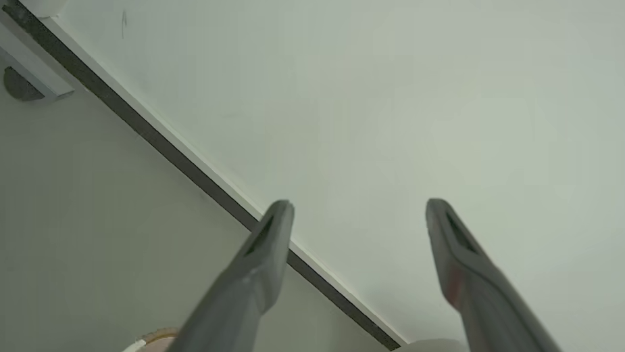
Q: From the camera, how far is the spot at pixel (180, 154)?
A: The depth is 79.5 cm.
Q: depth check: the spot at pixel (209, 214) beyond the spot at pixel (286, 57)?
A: yes
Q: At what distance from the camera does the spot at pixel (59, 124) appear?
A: 65.6 cm.
